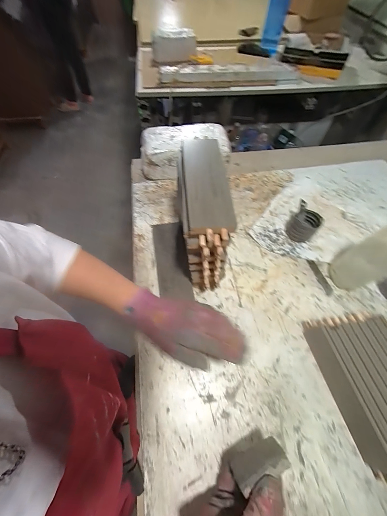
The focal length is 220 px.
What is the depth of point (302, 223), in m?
0.499
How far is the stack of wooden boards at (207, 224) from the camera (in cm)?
42.6
